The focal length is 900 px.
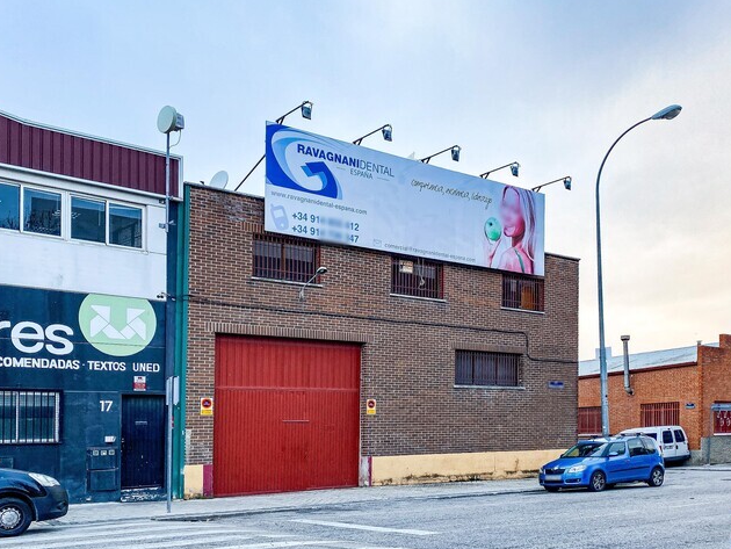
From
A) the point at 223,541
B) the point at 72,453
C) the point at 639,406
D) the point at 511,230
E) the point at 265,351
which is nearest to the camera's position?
the point at 223,541

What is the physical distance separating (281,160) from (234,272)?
3.06 metres

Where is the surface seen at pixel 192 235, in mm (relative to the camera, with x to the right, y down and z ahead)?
(-3957, -900, 20565)

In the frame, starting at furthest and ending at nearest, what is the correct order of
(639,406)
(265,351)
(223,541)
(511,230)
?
(639,406), (511,230), (265,351), (223,541)

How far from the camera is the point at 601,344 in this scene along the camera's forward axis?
978 inches

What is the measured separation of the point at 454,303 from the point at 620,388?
67.7ft

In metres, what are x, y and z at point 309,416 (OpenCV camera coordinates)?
(-1.42, 3.56, 22.69)

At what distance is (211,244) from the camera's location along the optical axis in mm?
20846

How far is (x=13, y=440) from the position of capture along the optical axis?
17.7 m

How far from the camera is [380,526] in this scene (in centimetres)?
1407

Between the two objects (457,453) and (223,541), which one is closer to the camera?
(223,541)

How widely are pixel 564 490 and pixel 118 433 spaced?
11.2 m

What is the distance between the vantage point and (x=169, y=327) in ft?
65.7

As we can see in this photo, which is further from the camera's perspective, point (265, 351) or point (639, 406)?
point (639, 406)

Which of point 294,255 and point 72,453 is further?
point 294,255

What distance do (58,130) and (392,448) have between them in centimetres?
1169

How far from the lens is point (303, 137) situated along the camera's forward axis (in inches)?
892

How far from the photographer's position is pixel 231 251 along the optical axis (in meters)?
21.2

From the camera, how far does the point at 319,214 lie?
75.0ft

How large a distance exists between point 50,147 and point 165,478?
748cm

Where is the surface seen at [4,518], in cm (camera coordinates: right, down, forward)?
(-513, 346, 1282)

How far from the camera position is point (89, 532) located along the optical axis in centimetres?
1335

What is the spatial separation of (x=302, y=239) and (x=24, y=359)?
748cm
